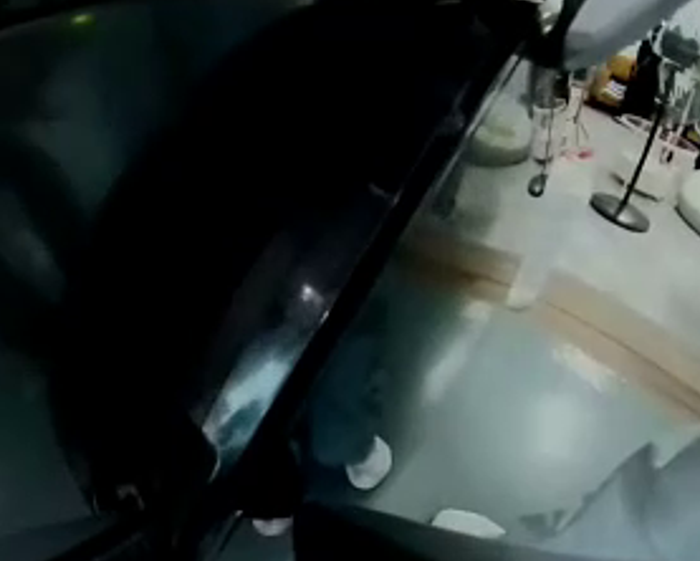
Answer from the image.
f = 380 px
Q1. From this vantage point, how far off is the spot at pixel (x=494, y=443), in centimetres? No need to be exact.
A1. 78 centimetres.

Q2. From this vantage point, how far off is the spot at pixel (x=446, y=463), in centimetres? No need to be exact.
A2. 72 centimetres.

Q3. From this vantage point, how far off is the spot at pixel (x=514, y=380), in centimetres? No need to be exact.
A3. 91 centimetres.

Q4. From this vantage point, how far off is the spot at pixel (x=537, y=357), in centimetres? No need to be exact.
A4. 99 centimetres.

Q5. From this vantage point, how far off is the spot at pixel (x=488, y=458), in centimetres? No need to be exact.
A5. 75 centimetres.

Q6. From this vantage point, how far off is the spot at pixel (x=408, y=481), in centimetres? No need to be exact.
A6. 66 centimetres.

